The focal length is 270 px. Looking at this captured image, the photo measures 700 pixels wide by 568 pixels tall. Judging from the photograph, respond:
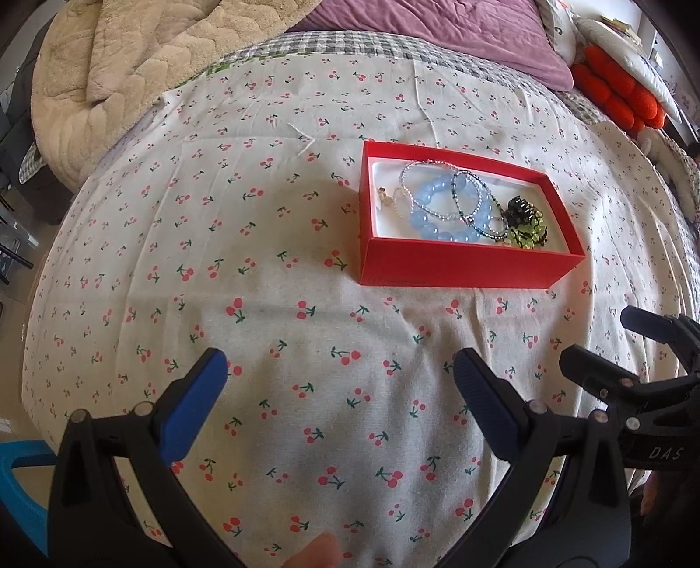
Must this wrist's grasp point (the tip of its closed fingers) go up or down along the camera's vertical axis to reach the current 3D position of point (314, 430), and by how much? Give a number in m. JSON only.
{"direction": "down", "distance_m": 0.059}

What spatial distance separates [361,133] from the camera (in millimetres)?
263

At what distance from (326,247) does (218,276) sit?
0.270 ft

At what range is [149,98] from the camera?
0.975 ft

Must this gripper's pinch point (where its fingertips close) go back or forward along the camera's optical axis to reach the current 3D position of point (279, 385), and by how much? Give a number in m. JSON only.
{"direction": "forward", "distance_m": 0.024}

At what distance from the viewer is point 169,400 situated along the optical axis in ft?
0.216

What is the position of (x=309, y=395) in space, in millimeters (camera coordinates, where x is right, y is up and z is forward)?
(-18, -74, 153)

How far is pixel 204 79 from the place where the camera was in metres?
0.307

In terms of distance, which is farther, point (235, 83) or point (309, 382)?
point (235, 83)

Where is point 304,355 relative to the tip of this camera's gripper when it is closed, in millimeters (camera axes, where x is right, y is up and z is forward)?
(-21, -16, 34)

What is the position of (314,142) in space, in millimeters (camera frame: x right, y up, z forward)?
(-24, 137, 253)

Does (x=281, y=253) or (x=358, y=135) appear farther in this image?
(x=358, y=135)

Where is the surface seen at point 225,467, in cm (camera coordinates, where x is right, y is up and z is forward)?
(-7.2, -12.3, 12.8)

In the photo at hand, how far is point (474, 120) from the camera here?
0.987ft

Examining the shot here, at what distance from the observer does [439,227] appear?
0.167 meters

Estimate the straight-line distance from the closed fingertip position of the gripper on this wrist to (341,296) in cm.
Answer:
5.3

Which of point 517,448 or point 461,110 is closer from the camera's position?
point 517,448

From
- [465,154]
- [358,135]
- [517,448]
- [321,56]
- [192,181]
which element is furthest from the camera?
[321,56]

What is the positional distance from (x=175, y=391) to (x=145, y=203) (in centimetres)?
25.2

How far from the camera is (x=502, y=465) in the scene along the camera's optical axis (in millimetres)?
125

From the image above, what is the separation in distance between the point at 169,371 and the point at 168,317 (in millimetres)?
40

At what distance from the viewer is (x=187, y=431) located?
0.214ft

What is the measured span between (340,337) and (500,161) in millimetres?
192

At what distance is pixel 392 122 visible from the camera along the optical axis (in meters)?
0.274

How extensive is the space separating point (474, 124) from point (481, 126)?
0.033ft

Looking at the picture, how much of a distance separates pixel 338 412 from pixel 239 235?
0.491ft

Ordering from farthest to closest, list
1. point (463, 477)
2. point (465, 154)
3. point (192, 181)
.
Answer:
point (192, 181)
point (465, 154)
point (463, 477)
